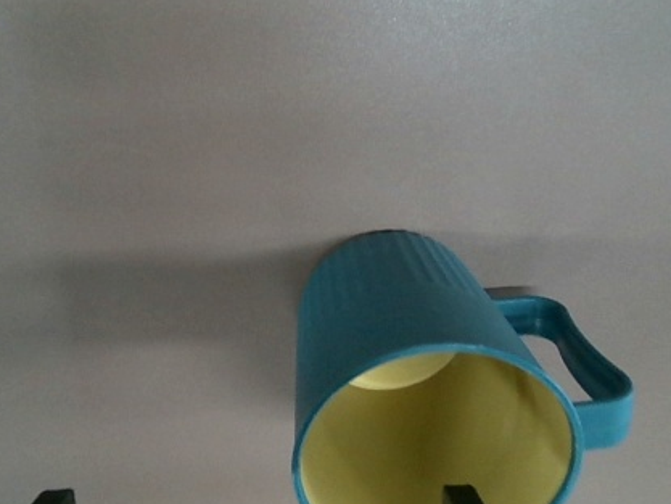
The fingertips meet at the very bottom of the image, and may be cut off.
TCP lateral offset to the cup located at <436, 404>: Right 7cm
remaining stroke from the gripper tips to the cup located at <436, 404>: 9cm
